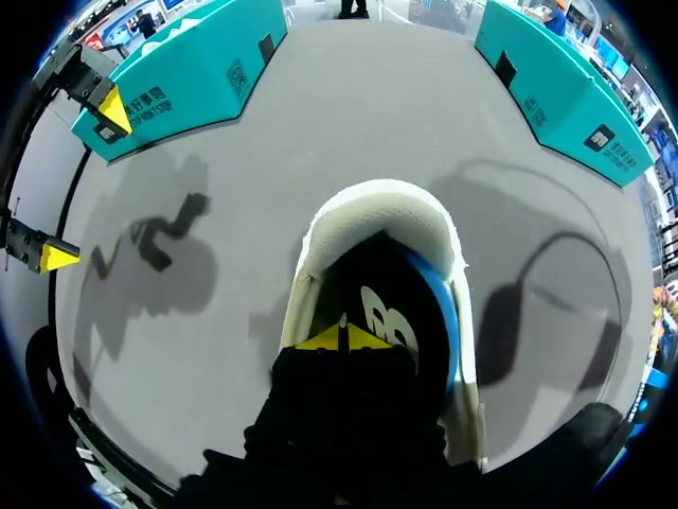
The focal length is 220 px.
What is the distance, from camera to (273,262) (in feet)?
0.58

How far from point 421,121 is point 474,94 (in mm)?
122

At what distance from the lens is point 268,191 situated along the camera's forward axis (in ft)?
0.63

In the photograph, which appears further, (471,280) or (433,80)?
(433,80)

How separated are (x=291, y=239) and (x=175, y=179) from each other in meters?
0.18

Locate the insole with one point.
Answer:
[387, 301]

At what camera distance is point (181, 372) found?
15.1 cm

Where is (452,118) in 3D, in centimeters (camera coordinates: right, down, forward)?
(12.6, -14.6, 20.9)

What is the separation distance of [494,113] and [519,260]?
0.20 meters

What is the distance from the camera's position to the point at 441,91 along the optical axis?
0.22m

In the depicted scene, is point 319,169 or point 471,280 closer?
point 471,280

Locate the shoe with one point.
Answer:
[376,211]

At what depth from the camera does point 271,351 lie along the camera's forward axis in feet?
0.52

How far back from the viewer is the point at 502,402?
130 mm

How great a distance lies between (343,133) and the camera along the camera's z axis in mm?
206

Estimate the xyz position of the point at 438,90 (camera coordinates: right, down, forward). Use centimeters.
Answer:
(12.2, -19.9, 22.3)

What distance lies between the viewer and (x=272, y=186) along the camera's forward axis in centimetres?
19.5

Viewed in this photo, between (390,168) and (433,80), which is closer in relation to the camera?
(390,168)

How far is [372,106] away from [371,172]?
0.302 ft
